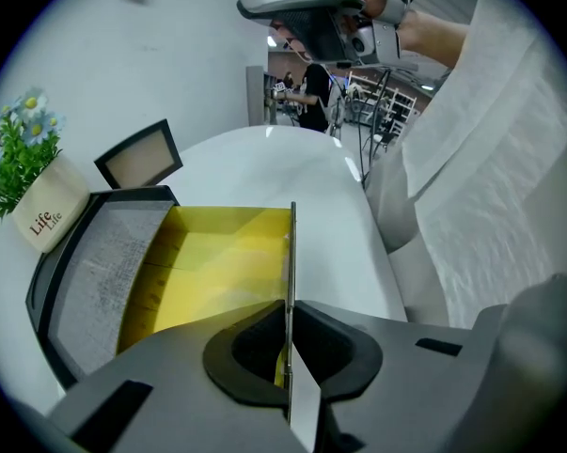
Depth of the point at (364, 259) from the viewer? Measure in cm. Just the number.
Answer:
17.0
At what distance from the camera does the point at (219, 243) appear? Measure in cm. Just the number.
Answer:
15.4
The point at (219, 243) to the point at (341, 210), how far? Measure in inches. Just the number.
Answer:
7.4
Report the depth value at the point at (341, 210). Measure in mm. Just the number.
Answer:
221
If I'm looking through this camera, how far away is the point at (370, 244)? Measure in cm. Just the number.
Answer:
18.5
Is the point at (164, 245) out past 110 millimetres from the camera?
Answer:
Yes.
